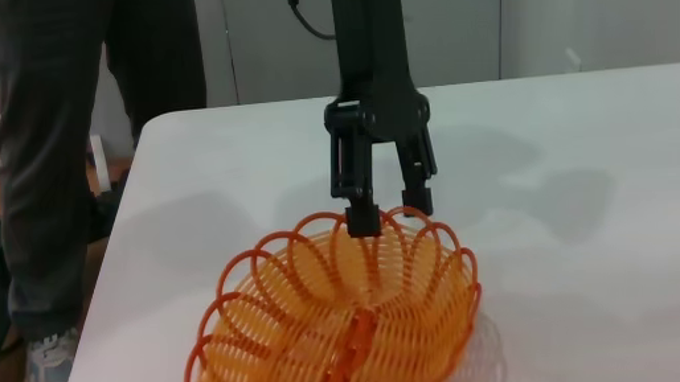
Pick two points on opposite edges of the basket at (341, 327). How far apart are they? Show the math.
Actual size ≈ 16.1 cm
Edge pixels: (205, 313), (475, 313)
Apparent size = 475 - 205 = 270 px
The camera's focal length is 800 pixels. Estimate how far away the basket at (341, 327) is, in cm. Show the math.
Distance = focal length × actual size / apparent size = 800 × 16.1 / 270 = 47.7 cm
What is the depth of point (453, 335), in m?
0.434
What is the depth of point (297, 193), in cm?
60.9
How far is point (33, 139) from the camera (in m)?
1.274
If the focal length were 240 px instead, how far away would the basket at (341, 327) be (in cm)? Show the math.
Distance = focal length × actual size / apparent size = 240 × 16.1 / 270 = 14.3 cm
